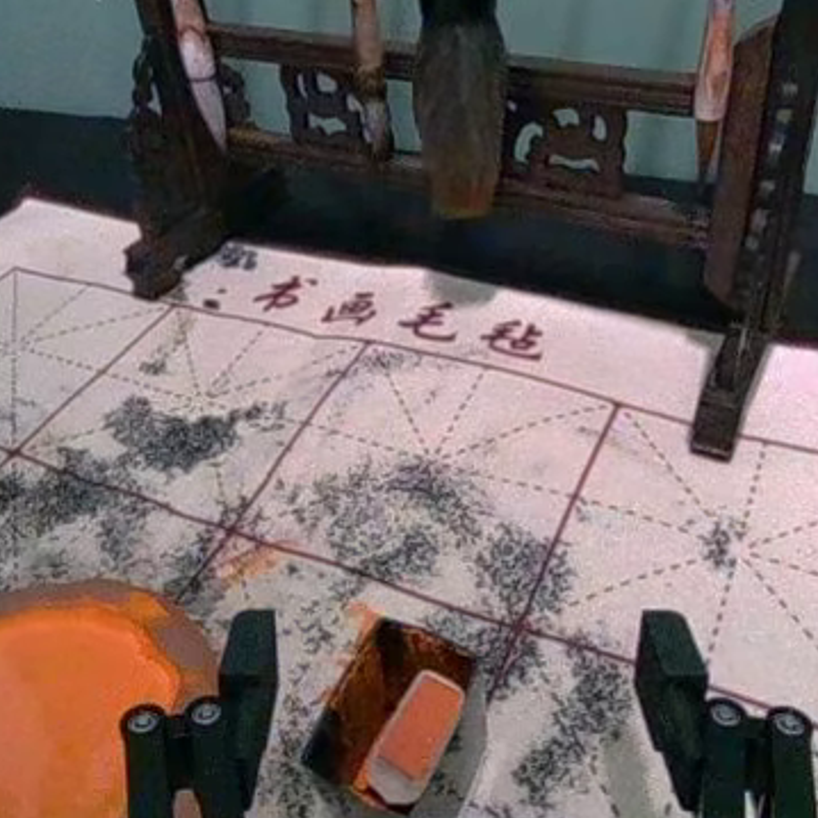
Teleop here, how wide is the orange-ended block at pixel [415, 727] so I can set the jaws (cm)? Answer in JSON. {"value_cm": 1.2}
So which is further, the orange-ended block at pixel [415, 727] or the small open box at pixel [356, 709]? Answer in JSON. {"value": "small open box"}
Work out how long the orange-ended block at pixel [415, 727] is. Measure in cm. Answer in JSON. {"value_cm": 2.5}
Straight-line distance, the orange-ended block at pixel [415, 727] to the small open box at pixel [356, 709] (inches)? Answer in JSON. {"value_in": 1.7}
